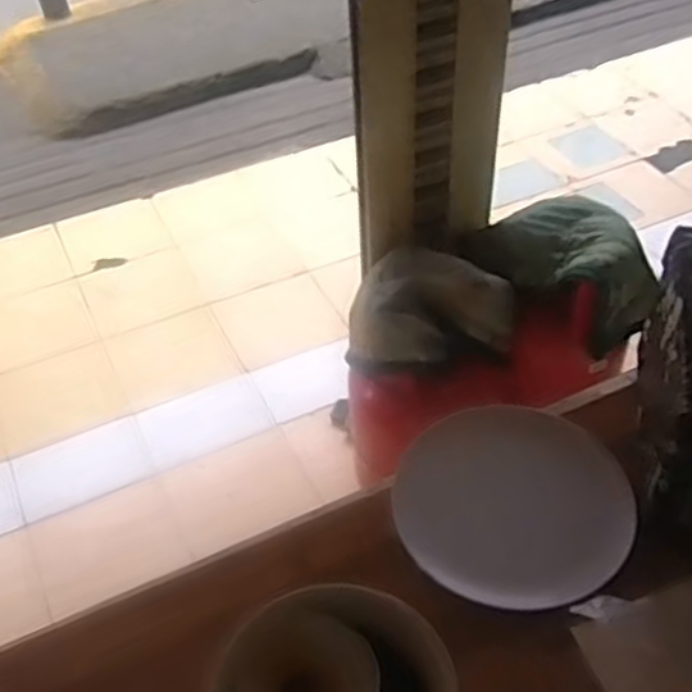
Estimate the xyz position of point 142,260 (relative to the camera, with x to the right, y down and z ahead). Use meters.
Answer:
(-0.583, -0.241, 2.388)

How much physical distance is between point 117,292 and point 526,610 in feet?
6.05

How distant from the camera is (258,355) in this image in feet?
6.80

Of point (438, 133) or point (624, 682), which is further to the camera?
point (438, 133)

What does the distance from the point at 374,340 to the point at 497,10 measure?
0.54 metres

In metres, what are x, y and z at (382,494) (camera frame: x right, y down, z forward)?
(0.034, 0.140, 0.758)

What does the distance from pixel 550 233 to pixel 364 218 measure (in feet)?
1.11

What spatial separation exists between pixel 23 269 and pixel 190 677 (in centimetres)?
191.3

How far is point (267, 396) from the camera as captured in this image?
6.464 ft

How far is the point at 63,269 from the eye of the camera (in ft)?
7.67

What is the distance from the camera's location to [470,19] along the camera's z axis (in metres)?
1.29

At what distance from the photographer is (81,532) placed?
1752 mm

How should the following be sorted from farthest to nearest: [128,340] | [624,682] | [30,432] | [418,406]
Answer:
[128,340] → [30,432] → [418,406] → [624,682]

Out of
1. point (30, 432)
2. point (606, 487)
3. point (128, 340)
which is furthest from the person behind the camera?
point (128, 340)

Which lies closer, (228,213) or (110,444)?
(110,444)

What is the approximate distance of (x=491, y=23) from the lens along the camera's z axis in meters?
1.31

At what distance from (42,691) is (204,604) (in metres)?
0.15

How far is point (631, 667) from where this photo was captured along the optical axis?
632mm

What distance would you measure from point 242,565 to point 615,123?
2431mm

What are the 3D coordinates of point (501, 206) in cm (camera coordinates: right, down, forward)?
(47.1, -41.7, 249.6)

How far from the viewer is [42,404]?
1996 millimetres

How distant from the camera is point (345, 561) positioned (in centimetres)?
73.3
